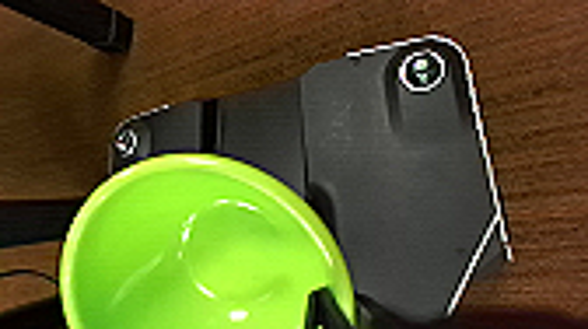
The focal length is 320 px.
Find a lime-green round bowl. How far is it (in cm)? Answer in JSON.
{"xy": [201, 250], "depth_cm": 16.6}
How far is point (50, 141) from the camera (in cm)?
110.5
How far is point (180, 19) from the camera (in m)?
0.836
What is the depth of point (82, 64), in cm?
95.1
